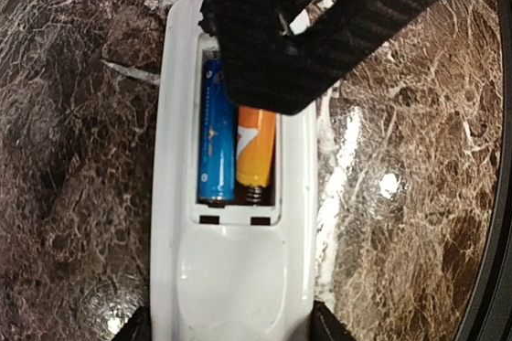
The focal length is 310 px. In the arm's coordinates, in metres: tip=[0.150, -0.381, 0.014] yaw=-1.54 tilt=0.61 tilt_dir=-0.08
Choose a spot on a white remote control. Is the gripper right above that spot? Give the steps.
White remote control: pixel (231, 281)
Going straight down, the gripper lands at: (231, 320)
Gap right in the image ≈ 0.000 m
Gap up in the image ≈ 0.017 m
Image right, in the arm's axes = (cos(yaw), sin(yaw)) = (cos(-1.54), sin(-1.54)) = (0.031, -1.000)
Image up, in the arm's axes = (-sin(yaw), cos(yaw)) = (1.000, 0.031)
Move = gap right · image right + gap up · image up = 0.000 · (0.031, -1.000) + 0.017 · (1.000, 0.031) = (0.017, 0.001) m
New position = tip + move = (0.150, -0.381) + (0.017, 0.001) = (0.167, -0.380) m
Length of the move = √(0.017² + 0.001²) = 0.017 m
Lined up (within 0.02 m)? 0.017 < 0.02, so yes
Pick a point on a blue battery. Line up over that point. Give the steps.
Blue battery: pixel (215, 134)
Going straight down, the gripper lands at: (231, 320)
Gap right in the image ≈ -0.004 m
Gap up in the image ≈ 0.057 m
Image right, in the arm's axes = (cos(yaw), sin(yaw)) = (cos(-1.54), sin(-1.54)) = (0.031, -1.000)
Image up, in the arm's axes = (-sin(yaw), cos(yaw)) = (1.000, 0.031)
Move = gap right · image right + gap up · image up = -0.004 · (0.031, -1.000) + 0.057 · (1.000, 0.031) = (0.057, 0.006) m
New position = tip + move = (0.150, -0.381) + (0.057, 0.006) = (0.207, -0.375) m
Length of the move = √(0.057² + 0.006²) = 0.057 m
Lined up already (within 0.02 m)? 0.057 ≥ 0.02, so no
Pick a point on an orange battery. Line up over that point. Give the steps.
Orange battery: pixel (255, 153)
Going straight down, the gripper lands at: (231, 320)
Gap right in the image ≈ 0.007 m
Gap up in the image ≈ 0.052 m
Image right, in the arm's axes = (cos(yaw), sin(yaw)) = (cos(-1.54), sin(-1.54)) = (0.031, -1.000)
Image up, in the arm's axes = (-sin(yaw), cos(yaw)) = (1.000, 0.031)
Move = gap right · image right + gap up · image up = 0.007 · (0.031, -1.000) + 0.052 · (1.000, 0.031) = (0.052, -0.005) m
New position = tip + move = (0.150, -0.381) + (0.052, -0.005) = (0.202, -0.386) m
Length of the move = √(0.052² + (-0.005)²) = 0.052 m
Lined up already (within 0.02 m)? 0.052 ≥ 0.02, so no
